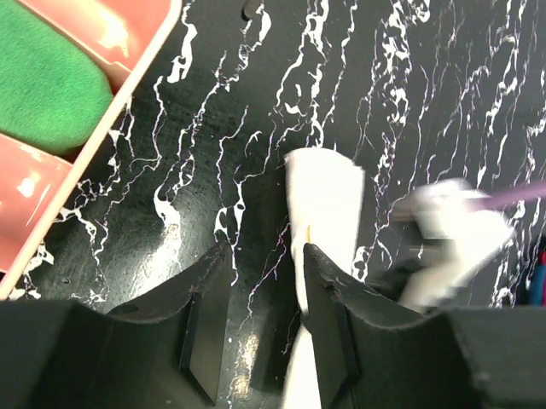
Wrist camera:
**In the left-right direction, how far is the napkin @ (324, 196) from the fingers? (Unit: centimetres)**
4.6 centimetres to the right.

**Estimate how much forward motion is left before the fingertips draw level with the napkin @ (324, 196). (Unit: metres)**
0.116 metres.

